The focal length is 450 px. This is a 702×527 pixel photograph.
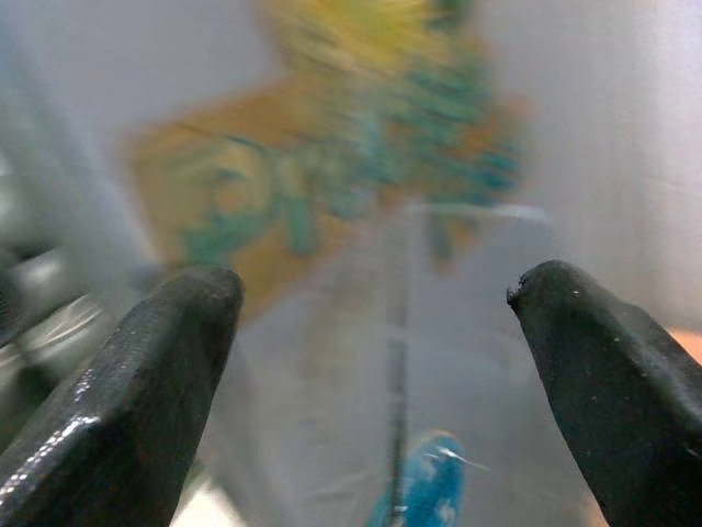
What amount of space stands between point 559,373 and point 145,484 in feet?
0.240

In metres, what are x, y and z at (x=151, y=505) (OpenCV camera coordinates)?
(-0.029, 0.037, 0.066)

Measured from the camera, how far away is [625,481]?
0.067 m

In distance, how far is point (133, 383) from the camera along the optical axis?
0.060 meters

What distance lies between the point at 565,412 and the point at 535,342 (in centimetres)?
1.6

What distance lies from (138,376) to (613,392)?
0.071 meters

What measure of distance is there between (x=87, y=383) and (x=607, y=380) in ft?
0.254

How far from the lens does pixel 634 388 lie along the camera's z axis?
2.48 inches

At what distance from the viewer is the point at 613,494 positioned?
0.224 feet

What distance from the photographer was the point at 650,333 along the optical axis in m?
0.067

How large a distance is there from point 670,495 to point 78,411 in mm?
78

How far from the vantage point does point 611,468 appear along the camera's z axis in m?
0.069

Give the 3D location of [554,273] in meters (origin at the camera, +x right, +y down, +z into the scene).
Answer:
(0.041, 0.003, 0.088)

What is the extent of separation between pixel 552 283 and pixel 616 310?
0.049ft

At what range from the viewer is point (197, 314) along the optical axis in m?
0.077

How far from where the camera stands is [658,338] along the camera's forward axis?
0.066 metres

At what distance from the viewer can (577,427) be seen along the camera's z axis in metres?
0.077

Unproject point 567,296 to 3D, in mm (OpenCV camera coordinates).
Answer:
(41, 7, 82)
